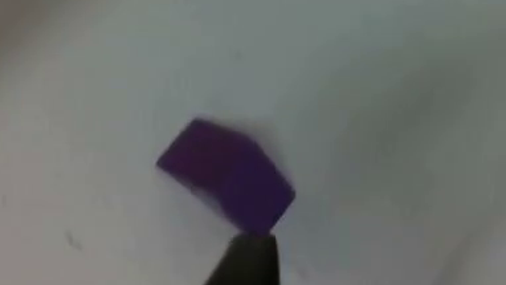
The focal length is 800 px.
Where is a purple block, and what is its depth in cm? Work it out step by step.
Location: (213, 159)
Edge pixels: (181, 134), (284, 213)
Apparent size = sqrt((284 - 181)**2 + (213 - 134)**2) = 130 px
Actual size ~ 5.7 cm
Distance = focal length * actual size / apparent size = 800 * 5.7 / 130 = 35.1 cm
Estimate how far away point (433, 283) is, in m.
0.359
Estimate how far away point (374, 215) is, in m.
0.365
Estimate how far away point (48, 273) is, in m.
0.328
